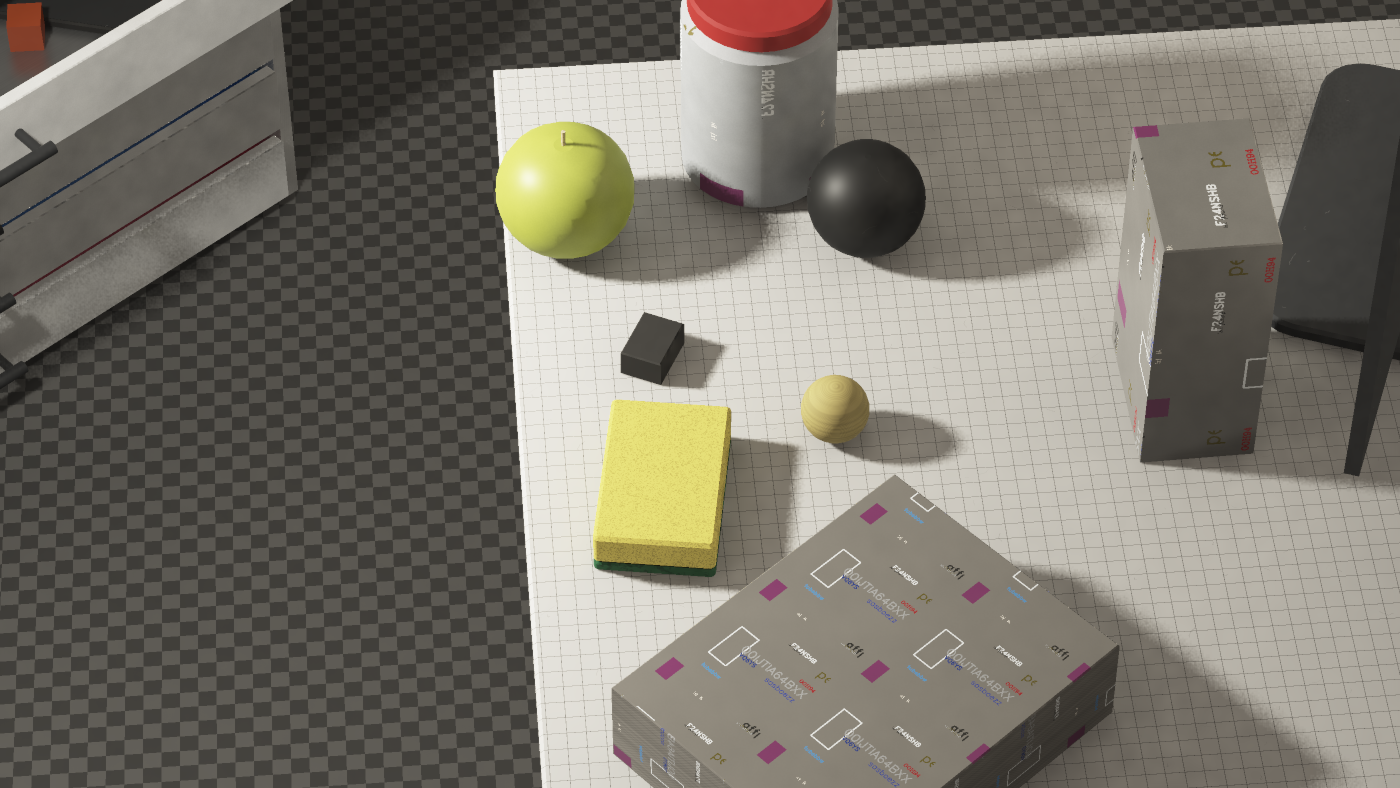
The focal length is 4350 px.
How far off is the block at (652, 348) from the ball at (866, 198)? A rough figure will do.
15 cm
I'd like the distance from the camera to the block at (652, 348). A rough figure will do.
239 cm
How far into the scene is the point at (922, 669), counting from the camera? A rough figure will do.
219 cm
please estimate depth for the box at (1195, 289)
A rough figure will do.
225 cm
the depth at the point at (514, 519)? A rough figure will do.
353 cm
